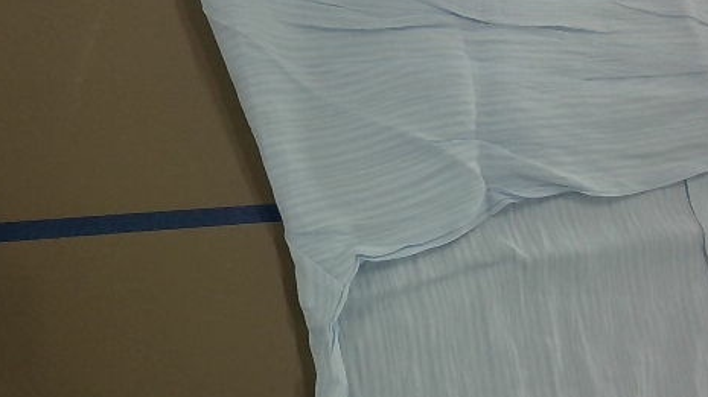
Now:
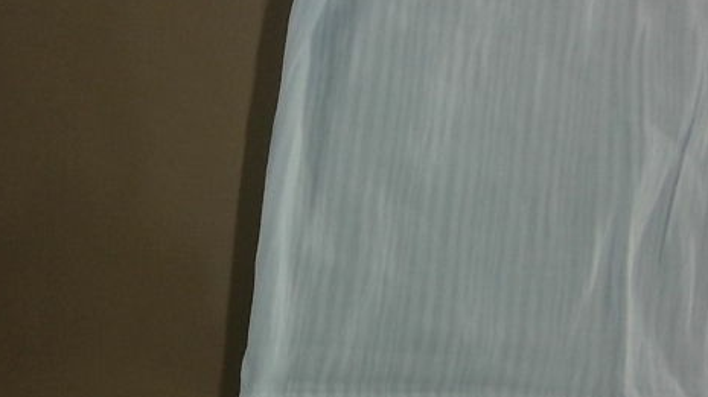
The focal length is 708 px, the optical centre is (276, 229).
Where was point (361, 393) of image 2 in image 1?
out of view
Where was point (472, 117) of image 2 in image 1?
out of view
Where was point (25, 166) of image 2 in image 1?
out of view
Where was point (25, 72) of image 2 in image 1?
out of view
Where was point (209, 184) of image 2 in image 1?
out of view
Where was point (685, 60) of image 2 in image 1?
out of view
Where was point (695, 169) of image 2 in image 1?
out of view
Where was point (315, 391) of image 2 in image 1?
out of view
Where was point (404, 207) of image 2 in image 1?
out of view
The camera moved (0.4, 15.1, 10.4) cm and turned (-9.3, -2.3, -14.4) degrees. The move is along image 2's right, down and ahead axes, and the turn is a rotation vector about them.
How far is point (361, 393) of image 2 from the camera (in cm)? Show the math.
In image 1: out of view, so can't triangulate
Estimated depth ≈ 24.6 cm
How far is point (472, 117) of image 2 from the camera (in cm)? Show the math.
In image 1: out of view, so can't triangulate
Estimated depth ≈ 25.9 cm
